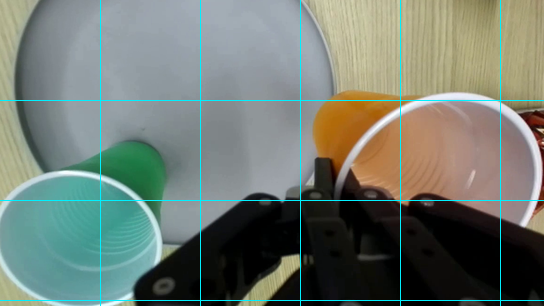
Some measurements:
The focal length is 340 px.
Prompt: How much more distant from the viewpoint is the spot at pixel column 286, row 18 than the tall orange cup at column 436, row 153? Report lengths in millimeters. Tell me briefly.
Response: Just about 95 millimetres.

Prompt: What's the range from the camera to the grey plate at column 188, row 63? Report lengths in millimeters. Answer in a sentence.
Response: I'd estimate 294 millimetres.

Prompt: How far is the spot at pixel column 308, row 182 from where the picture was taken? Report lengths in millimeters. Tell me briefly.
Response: Around 338 millimetres.

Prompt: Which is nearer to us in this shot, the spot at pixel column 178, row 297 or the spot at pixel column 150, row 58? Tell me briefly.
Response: the spot at pixel column 178, row 297

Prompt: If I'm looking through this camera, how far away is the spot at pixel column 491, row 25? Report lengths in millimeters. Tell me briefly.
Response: Somewhere near 325 millimetres.

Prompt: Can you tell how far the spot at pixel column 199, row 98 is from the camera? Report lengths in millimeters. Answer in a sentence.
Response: Its depth is about 304 millimetres.

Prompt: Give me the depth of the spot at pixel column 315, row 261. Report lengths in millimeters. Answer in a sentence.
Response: It's 88 millimetres away.

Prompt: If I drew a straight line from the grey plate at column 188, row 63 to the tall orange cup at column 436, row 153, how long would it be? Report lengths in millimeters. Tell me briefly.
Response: Estimated: 207 millimetres.

